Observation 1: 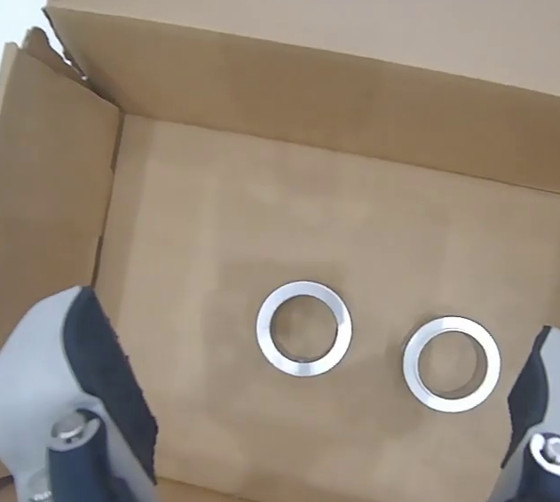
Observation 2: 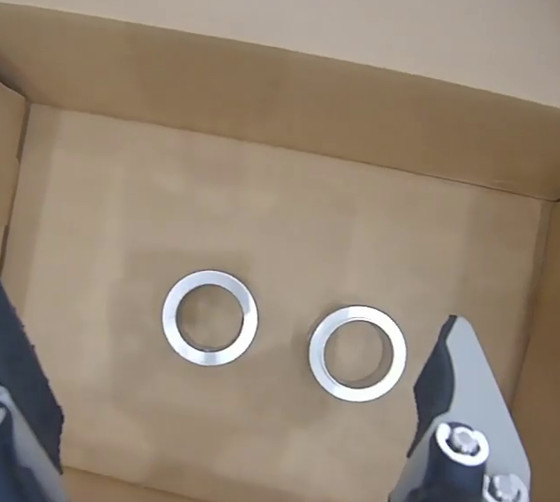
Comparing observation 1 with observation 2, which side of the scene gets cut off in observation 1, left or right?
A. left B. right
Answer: B
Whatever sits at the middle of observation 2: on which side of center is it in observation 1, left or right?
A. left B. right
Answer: B
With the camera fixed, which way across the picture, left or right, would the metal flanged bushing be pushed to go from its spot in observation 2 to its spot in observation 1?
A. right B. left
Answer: A
